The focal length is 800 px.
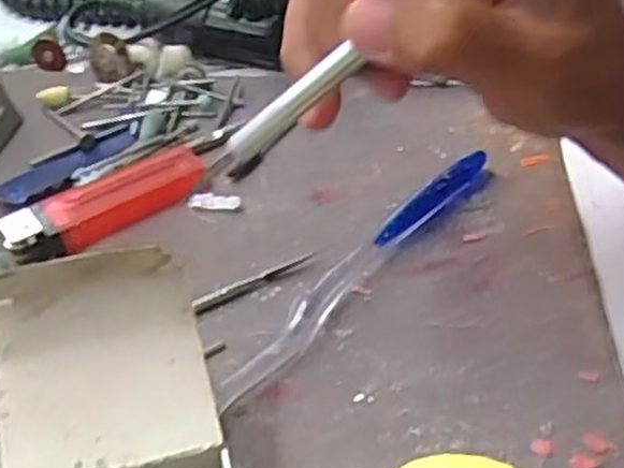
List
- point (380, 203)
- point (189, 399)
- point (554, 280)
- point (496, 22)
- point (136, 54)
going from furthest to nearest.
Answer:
1. point (136, 54)
2. point (380, 203)
3. point (554, 280)
4. point (189, 399)
5. point (496, 22)

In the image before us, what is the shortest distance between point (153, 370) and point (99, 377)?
14 millimetres

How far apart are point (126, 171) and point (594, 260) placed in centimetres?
18.9

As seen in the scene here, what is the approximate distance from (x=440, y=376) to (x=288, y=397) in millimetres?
50

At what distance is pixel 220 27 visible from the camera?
0.388 metres

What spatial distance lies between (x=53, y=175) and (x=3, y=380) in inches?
5.56

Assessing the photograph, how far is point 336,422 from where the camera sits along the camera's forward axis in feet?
0.830

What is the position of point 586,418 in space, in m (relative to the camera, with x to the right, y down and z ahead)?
(0.087, 0.058, 0.249)

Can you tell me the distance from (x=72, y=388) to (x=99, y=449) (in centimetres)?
1.8

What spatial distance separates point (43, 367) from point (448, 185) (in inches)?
6.63

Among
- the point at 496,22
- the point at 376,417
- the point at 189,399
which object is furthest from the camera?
the point at 376,417

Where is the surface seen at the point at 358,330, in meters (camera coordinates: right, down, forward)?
(0.016, 0.033, 0.277)

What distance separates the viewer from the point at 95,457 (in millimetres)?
204

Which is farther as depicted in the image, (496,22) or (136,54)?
(136,54)

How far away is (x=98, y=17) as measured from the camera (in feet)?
1.400

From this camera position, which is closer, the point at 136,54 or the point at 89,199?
the point at 89,199

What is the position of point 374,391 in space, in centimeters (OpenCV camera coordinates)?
(2.0, 5.1, 25.9)

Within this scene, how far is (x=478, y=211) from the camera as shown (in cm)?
31.7

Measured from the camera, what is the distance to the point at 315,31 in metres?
0.215

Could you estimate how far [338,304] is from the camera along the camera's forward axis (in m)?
0.284

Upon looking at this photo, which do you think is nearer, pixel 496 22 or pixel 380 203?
pixel 496 22

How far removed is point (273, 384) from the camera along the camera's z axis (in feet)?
0.861

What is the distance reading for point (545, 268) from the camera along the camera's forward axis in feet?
0.969
